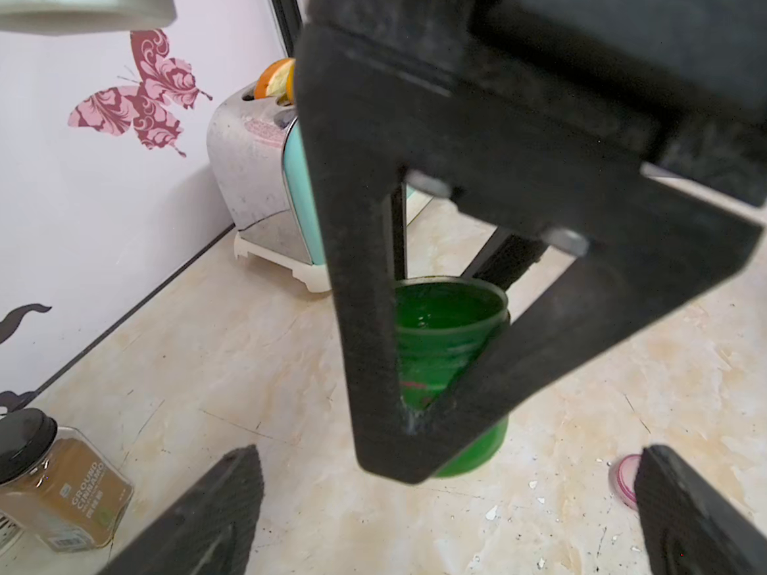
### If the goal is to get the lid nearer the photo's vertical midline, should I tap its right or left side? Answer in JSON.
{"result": "left"}

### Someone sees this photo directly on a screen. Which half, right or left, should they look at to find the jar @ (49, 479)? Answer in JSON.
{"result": "left"}

